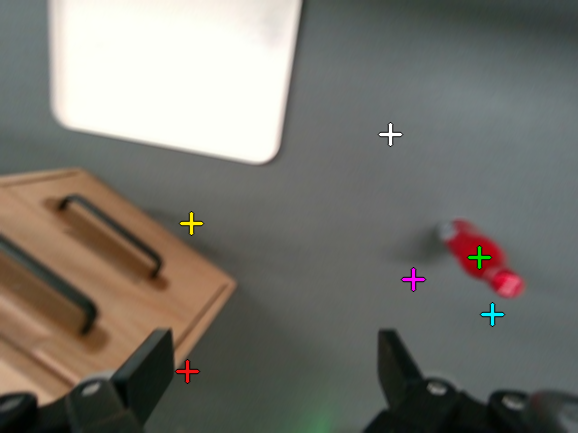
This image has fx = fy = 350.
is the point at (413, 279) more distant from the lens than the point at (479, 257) Yep.
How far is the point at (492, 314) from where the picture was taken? Roughly 574 millimetres.
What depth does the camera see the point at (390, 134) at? That's 523 millimetres.
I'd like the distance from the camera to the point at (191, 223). The depth is 604 millimetres.
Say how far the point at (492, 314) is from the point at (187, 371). approx 573 millimetres
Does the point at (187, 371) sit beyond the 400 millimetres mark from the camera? Yep.
